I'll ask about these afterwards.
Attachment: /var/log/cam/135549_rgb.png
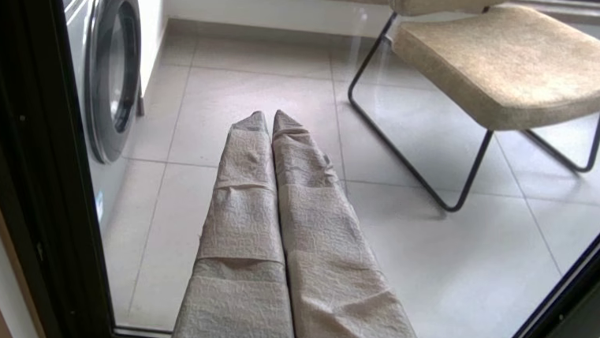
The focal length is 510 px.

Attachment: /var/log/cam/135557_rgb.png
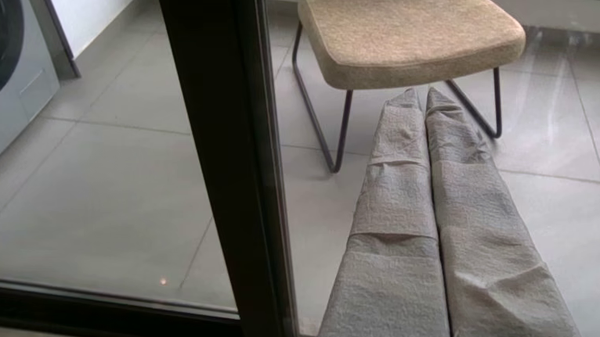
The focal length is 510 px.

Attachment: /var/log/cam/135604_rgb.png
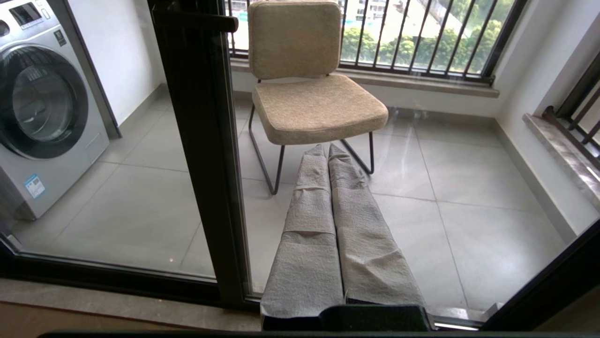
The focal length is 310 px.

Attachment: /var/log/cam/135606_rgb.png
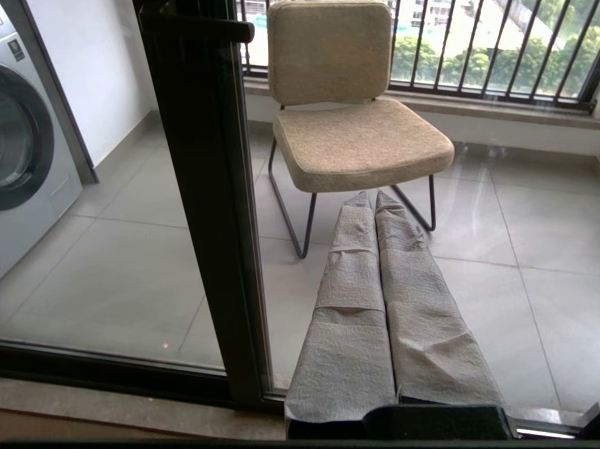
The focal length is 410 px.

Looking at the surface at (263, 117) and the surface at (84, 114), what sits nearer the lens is the surface at (84, 114).
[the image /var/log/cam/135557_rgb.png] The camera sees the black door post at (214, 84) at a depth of 0.61 metres.
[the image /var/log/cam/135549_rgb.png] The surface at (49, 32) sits 0.61 metres from the camera.
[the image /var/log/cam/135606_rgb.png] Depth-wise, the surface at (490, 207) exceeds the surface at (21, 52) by 0.32 metres.
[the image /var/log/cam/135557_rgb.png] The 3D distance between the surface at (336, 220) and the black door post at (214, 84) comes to 0.96 metres.
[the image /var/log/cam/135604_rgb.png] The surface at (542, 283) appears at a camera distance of 0.77 metres.
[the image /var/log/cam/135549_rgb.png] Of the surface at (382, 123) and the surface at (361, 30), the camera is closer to the surface at (382, 123).
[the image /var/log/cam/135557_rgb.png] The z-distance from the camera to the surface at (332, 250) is 1.45 metres.
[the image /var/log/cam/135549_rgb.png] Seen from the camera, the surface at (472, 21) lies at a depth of 1.89 metres.
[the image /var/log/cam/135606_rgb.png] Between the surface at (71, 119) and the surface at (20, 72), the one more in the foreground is the surface at (20, 72).
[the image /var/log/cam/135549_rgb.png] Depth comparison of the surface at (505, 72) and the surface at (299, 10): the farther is the surface at (299, 10).
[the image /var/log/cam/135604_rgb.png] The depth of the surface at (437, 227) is 1.54 metres.
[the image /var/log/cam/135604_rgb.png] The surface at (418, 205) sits 1.64 metres from the camera.
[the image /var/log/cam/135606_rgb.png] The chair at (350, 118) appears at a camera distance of 1.71 metres.
